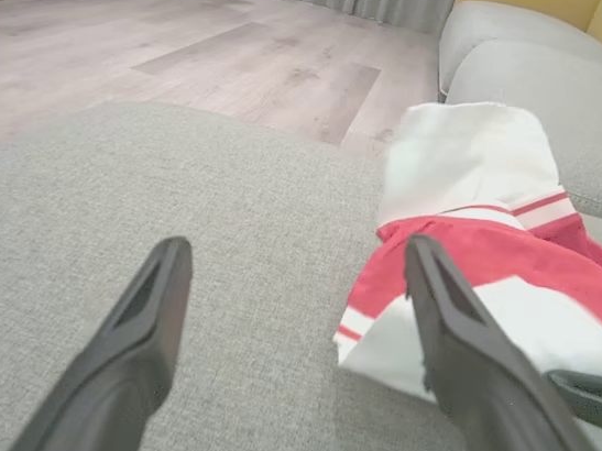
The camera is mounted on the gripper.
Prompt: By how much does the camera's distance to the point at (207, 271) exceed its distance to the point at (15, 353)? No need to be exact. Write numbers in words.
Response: Sixty-two millimetres

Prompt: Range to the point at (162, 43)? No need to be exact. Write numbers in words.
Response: Two thousand twenty-five millimetres

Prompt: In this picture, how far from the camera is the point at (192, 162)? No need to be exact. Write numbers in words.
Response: Three hundred ninety-three millimetres

